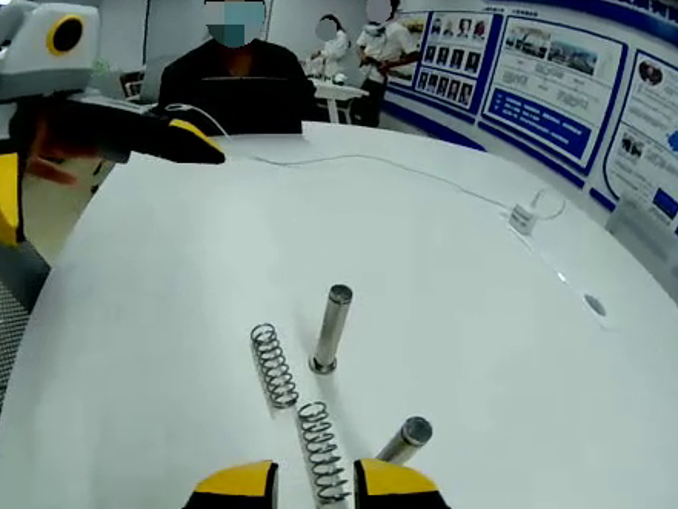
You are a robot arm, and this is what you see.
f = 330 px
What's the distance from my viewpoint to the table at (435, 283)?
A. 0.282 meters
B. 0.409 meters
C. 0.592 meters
A. 0.282 meters
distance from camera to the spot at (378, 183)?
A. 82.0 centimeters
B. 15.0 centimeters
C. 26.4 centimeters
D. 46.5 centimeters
D. 46.5 centimeters
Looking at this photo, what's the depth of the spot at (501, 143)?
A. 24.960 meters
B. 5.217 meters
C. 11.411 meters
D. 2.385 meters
D. 2.385 meters
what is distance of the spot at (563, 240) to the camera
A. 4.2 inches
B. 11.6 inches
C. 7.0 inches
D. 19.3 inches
D. 19.3 inches
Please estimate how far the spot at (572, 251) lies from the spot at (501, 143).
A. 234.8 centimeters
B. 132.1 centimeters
A. 234.8 centimeters
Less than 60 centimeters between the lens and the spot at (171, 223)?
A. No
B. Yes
B. Yes
